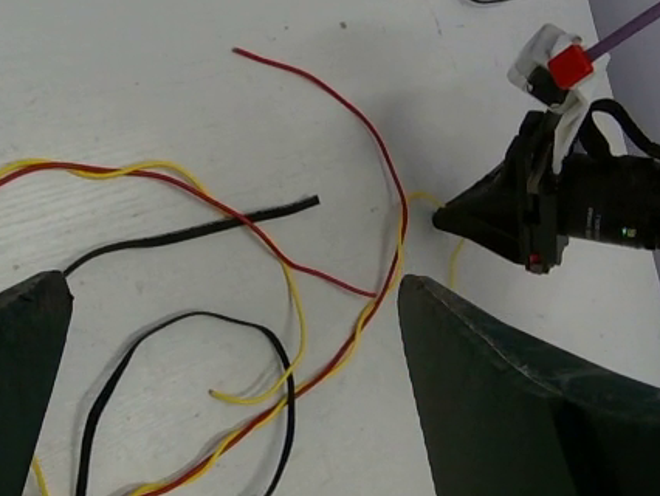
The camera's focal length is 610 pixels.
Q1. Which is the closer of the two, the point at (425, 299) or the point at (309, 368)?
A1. the point at (425, 299)

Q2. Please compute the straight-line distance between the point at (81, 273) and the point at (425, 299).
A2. about 24.2 centimetres

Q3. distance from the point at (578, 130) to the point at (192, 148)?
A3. about 24.4 centimetres

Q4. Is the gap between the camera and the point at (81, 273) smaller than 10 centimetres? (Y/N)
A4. N

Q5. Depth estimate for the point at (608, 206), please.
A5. about 39.8 centimetres

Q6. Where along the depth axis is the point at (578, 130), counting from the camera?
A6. about 40.3 centimetres

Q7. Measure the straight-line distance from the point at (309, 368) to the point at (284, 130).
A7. about 16.2 centimetres

